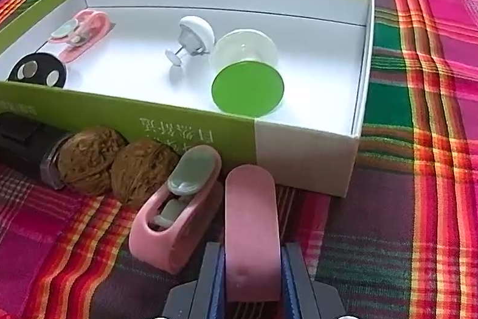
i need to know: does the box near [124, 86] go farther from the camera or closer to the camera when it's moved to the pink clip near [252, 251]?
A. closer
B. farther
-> A.
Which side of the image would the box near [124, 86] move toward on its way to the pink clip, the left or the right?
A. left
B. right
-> B.
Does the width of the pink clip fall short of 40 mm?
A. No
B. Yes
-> B.
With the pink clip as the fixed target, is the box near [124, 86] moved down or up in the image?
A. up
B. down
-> B.
